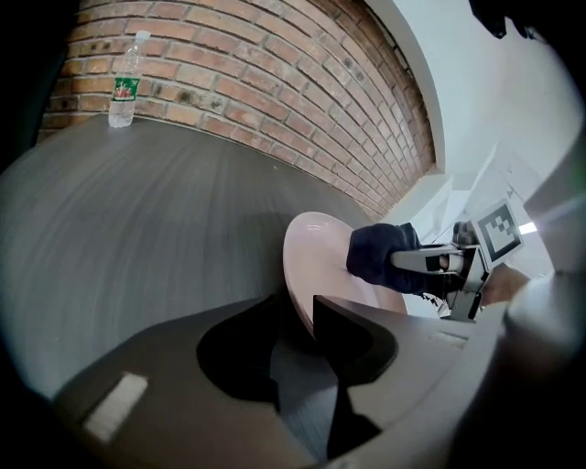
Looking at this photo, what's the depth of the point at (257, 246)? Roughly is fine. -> 167 millimetres.
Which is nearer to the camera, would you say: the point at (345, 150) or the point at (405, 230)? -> The point at (405, 230).
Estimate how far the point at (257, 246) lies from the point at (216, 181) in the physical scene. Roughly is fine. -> 139 millimetres.
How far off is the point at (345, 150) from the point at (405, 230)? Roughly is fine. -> 503 millimetres.
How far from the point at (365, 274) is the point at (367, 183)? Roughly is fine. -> 733 millimetres.
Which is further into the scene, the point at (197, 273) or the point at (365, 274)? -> The point at (365, 274).
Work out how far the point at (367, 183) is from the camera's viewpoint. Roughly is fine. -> 753 millimetres.
